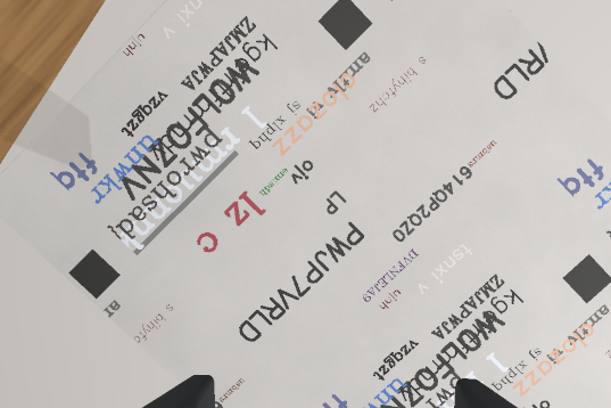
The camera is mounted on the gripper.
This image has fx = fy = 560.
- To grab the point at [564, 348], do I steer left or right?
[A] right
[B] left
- A
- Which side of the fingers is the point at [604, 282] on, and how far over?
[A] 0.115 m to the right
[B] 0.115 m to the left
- A
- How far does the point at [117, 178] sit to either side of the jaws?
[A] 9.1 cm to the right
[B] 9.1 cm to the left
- B
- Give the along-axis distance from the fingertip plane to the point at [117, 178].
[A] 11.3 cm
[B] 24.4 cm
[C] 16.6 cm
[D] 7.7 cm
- D
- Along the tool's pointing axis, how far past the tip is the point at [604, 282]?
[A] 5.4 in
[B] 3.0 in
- B
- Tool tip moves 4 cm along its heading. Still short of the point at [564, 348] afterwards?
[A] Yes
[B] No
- A
